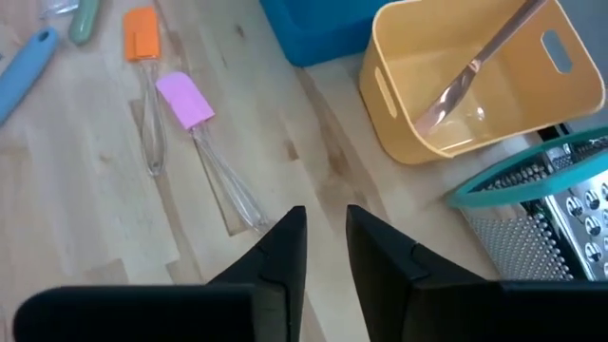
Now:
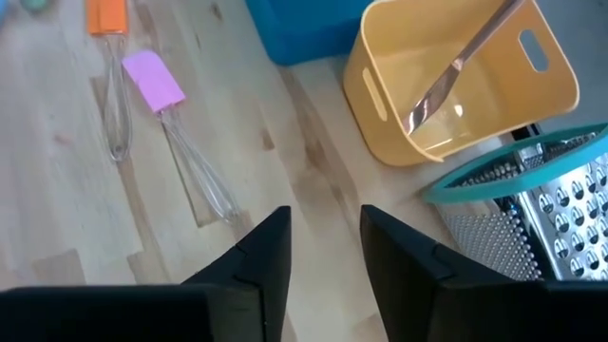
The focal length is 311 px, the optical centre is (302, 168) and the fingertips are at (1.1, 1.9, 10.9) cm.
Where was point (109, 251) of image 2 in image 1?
[150, 259]
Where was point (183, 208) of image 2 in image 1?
[215, 218]
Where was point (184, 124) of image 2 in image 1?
[214, 139]
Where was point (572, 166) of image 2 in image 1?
[602, 168]
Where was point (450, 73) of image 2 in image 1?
[467, 74]
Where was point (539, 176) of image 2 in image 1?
[567, 178]
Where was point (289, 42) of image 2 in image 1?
[306, 44]
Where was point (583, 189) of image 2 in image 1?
out of view
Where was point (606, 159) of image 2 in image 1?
out of view
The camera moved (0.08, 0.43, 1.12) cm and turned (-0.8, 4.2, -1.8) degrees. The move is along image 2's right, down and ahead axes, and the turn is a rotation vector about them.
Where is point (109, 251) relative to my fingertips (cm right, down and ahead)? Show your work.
Match in image 1: (150, 259)
Lens distortion: small
Without the rotation = (150, 259) rotated by (0.8, -4.2, 1.8) degrees = (118, 253)
Shift in x = 118 - 109 = 9 px, too small to triangulate
Depth ~ 23.8 cm
Right of the camera ~ -15.0 cm
Down from the camera ~ 6.4 cm
Offset = (right, down, depth) - fingertips = (-15.0, 6.4, 23.8) - (1.1, 1.9, 10.9) = (-16.1, 4.5, 12.9) cm
Between the fingers? no
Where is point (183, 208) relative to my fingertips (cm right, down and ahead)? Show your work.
Match in image 1: (215, 218)
Lens distortion: small
Without the rotation = (215, 218) rotated by (0.8, -4.2, 1.8) degrees = (189, 212)
Shift in x = 189 - 183 = 6 px, too small to triangulate
Depth ~ 25.8 cm
Right of the camera = (x - centre x) * depth / focal length = (183 - 302) * 25.8 / 311 = -9.9 cm
Down from the camera = (y - centre y) * depth / focal length = (208 - 168) * 25.8 / 311 = 3.3 cm
Offset = (right, down, depth) - fingertips = (-9.9, 3.3, 25.8) - (1.1, 1.9, 10.9) = (-11.0, 1.4, 14.9) cm
Between the fingers? no
